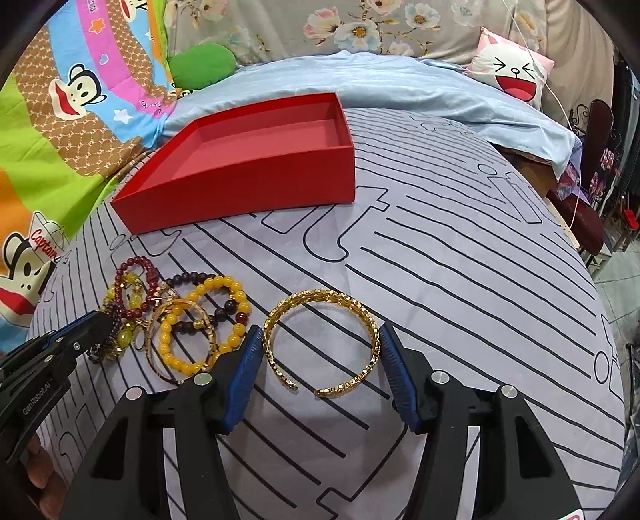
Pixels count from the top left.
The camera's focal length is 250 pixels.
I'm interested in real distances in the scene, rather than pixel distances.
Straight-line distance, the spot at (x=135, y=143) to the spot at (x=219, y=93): 294 millimeters.
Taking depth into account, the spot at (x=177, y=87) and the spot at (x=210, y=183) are 1027 millimeters apart.
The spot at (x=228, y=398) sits 68 millimeters from the camera.
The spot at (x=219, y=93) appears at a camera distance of 529 millimeters.
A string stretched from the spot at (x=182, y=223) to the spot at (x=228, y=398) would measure 187 millimeters.
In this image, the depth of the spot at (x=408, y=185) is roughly 206 millimeters.
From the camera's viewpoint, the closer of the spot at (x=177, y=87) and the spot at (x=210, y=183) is the spot at (x=210, y=183).
